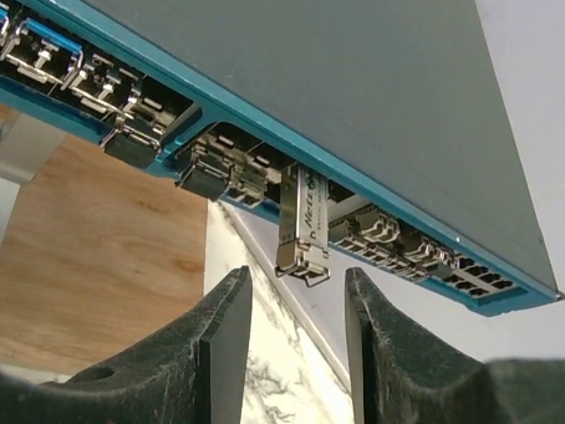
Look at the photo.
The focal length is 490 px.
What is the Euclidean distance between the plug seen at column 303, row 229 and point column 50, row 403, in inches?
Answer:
4.1 in
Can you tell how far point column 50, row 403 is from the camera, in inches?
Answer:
1.7 in
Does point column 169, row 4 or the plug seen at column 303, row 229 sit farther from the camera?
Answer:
The plug seen at column 303, row 229
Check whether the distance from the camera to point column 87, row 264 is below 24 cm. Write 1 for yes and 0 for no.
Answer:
0
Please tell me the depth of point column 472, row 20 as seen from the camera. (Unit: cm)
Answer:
35.5 cm
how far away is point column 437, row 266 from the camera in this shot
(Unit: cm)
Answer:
19.6 cm
